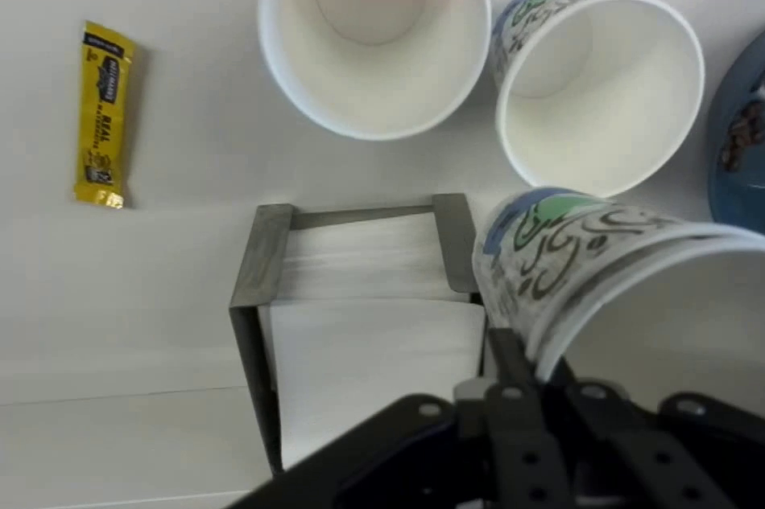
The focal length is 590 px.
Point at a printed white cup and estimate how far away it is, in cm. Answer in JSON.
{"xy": [679, 306], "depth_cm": 18.7}
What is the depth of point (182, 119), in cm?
35.0
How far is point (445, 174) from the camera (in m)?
0.386
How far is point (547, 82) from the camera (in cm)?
34.5
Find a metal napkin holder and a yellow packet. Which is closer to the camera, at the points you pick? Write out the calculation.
Metal napkin holder: at (281, 219), depth ~ 37.3 cm
Yellow packet: at (109, 47), depth ~ 31.8 cm
Depths: 31.8 < 37.3
Closer: yellow packet
